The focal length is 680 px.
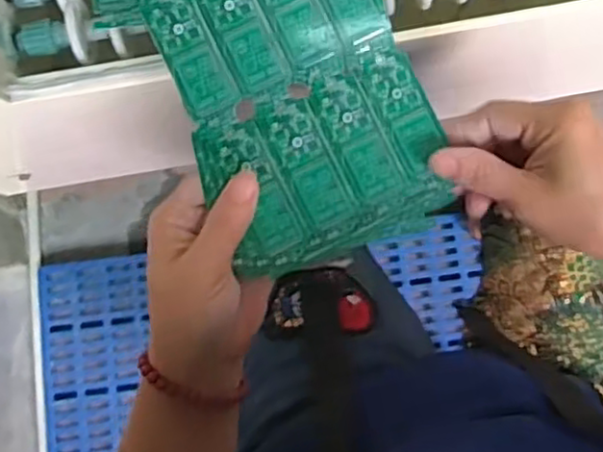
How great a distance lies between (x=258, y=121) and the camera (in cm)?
36.7

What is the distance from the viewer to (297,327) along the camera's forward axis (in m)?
0.62

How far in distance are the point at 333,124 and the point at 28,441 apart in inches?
49.32

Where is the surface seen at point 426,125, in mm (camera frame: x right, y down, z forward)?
(69, -56, 365)

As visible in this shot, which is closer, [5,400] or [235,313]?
[235,313]

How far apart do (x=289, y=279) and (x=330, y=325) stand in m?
0.07

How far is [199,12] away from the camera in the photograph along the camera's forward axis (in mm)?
363

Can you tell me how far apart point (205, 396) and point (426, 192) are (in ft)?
0.55

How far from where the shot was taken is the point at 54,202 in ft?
4.67

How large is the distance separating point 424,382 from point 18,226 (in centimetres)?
109.8

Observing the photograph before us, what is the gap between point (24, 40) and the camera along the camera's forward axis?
42.6 cm

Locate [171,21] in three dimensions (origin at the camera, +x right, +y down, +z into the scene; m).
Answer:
(-0.069, -0.111, 0.363)

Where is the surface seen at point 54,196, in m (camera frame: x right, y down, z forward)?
(-0.494, -0.066, 1.428)

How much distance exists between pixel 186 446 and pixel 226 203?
14.8 cm

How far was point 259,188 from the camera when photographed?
1.208 feet

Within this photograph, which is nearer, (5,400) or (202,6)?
(202,6)

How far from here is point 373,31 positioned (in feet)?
1.18

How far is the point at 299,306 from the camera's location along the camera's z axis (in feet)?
2.09

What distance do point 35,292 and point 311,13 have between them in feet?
3.97

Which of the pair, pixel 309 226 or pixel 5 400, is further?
pixel 5 400

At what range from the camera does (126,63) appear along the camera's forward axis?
422mm
